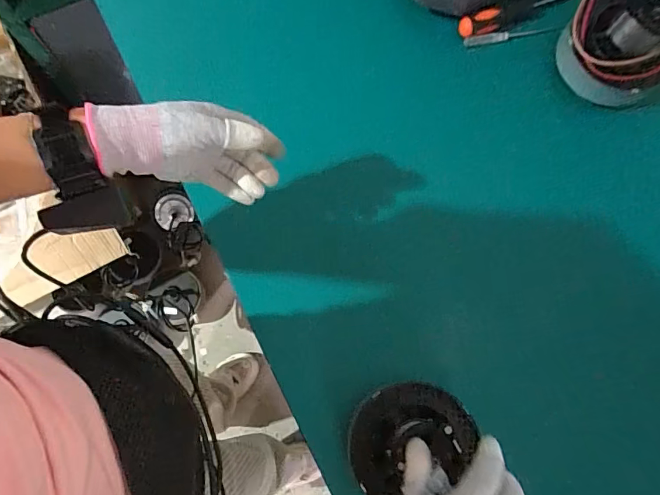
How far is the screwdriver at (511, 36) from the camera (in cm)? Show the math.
Edges: (462, 44), (547, 28)
True size parallel to the image plane ≈ 10.8 cm
Size in pixels = √((547 - 462)² + (44 - 28)²) = 86 px
Focal length ≈ 450 px
Distance from the camera = focal length · true size / size in pixels = 450 · 10.8 / 86 = 56.5 cm
